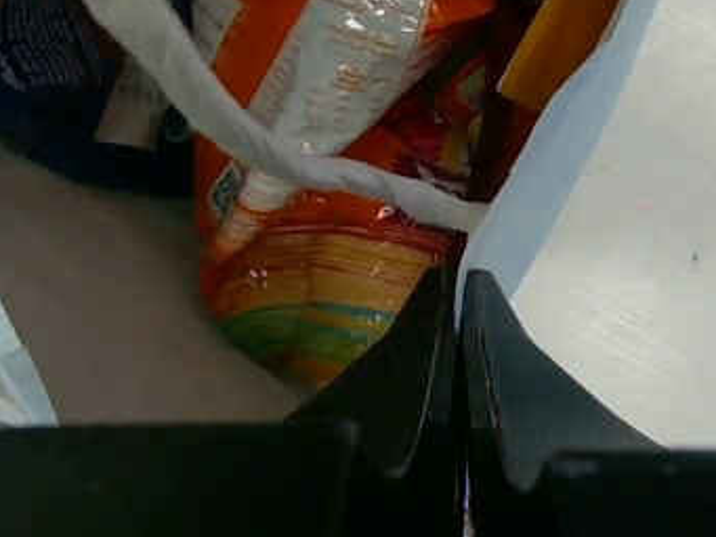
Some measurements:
The nearer to the camera, of pixel <693, 183> and pixel <378, 187>, is pixel <378, 187>.
The image puts pixel <97, 244> at a depth of 22.3 cm.
From the lens, pixel <572, 313> is about 39.4 cm away.
In camera coordinates, pixel <599, 233> has a depth of 38.2 cm.
Checking pixel <643, 418> against pixel <267, 349>, the one with less depth is pixel <267, 349>.
Pixel <97, 244> lies at a distance from pixel <572, 313> of about 24.2 cm.
